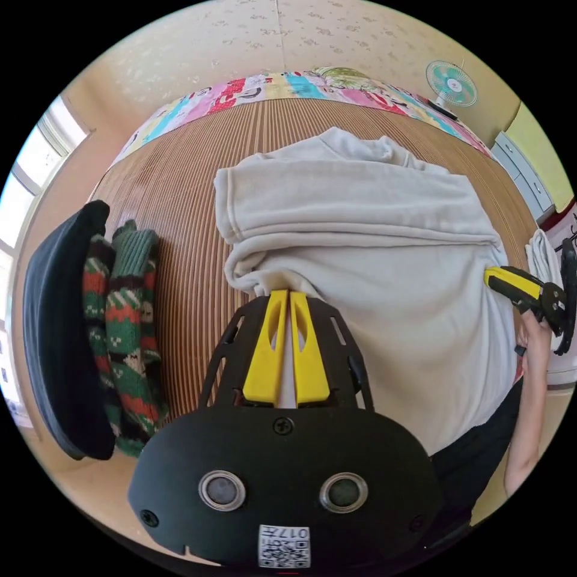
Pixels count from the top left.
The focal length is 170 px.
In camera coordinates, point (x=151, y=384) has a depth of 136 mm.
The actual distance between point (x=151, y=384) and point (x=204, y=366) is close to 70 mm.
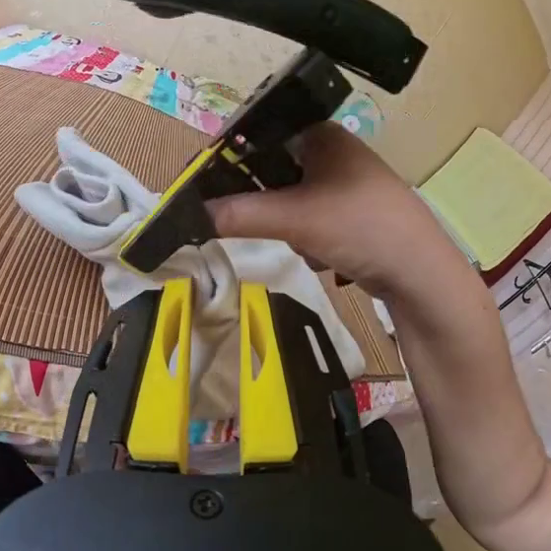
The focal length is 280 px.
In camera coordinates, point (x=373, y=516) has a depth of 45 mm.
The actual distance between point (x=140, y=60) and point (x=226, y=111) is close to 580 mm.
